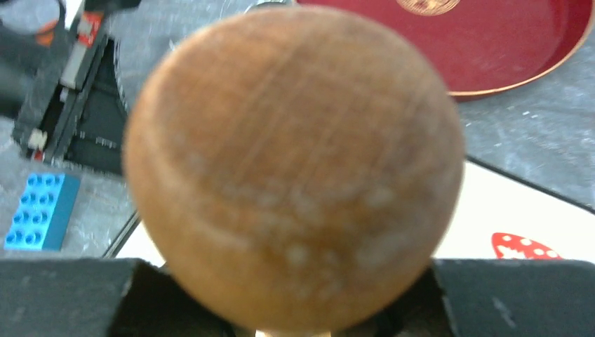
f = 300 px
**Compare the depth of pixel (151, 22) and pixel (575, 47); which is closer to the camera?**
Pixel (575, 47).

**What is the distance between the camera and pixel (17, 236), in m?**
0.239 m.

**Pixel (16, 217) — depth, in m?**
0.245 m.

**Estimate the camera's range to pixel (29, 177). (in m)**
0.256 m.

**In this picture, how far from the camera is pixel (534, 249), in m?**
0.232 m.

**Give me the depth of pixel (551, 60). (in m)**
0.286 m.

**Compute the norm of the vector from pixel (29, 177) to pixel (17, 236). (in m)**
0.050 m.

